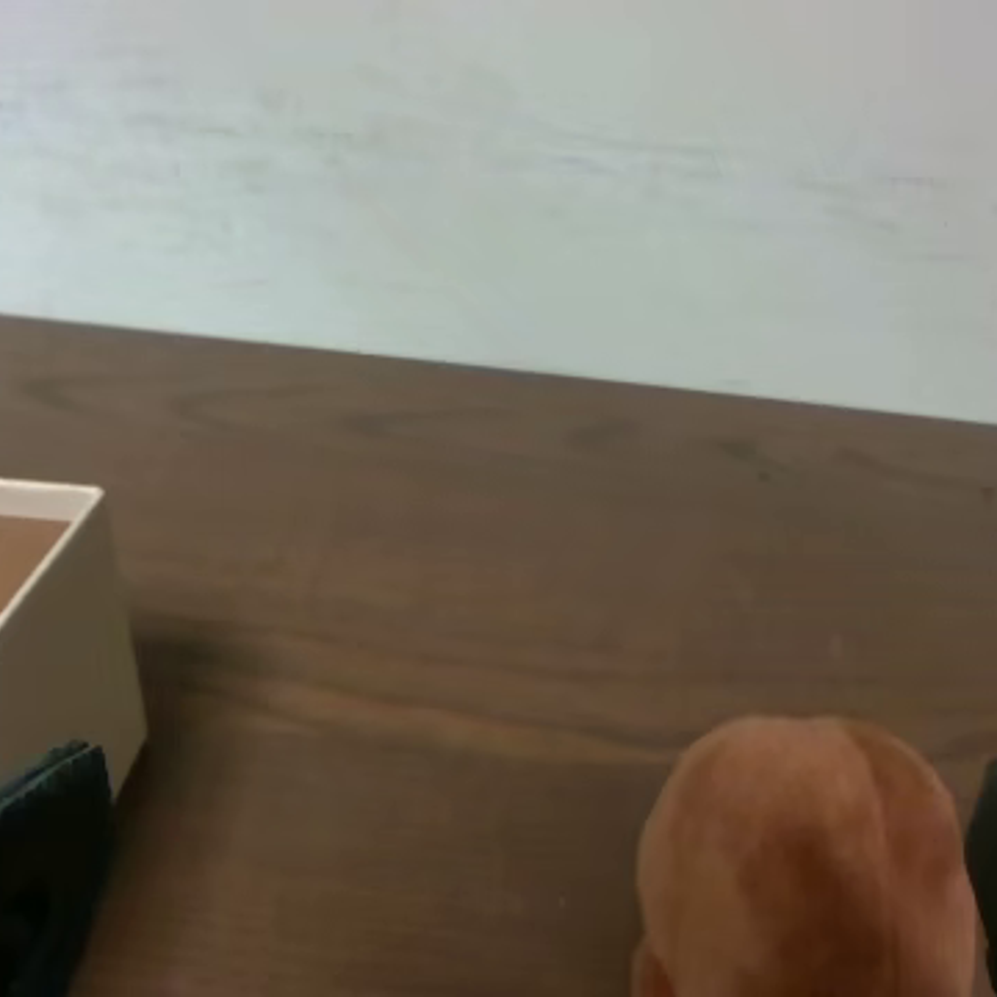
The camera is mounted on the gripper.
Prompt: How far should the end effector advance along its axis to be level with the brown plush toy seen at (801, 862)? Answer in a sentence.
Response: The approach-axis offset between the TCP and the brown plush toy seen at (801, 862) is 7.4cm.

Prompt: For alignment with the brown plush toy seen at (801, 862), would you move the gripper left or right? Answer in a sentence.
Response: Relative to the gripper, the brown plush toy seen at (801, 862) is on the right.

